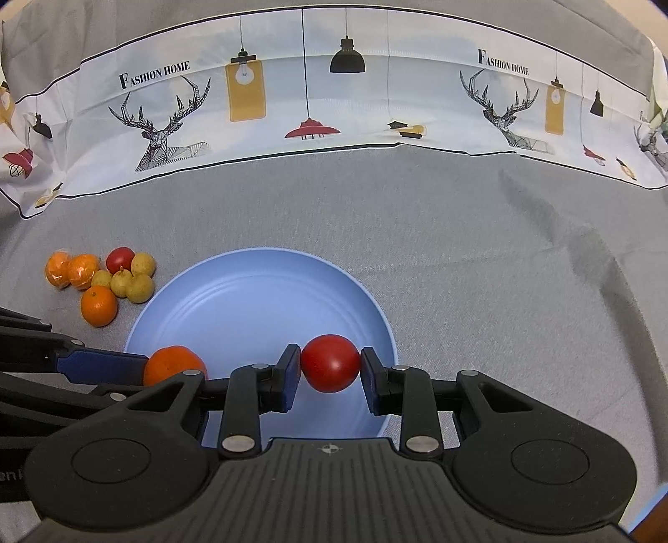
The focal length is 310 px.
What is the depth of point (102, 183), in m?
0.366
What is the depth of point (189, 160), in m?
0.382
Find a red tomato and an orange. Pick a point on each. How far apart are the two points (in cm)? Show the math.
Red tomato: pixel (331, 362), depth ~ 13.3 cm
Orange: pixel (173, 364), depth ~ 14.6 cm
Difference in the image plane ~ 8.4 cm
Depth difference = 14.6 - 13.3 = 1.3 cm
Straight-line distance = sqrt(difference in the image plane**2 + depth difference**2) = sqrt(8.4**2 + 1.3**2) = 8.5 cm
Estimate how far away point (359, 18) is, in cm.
36.1
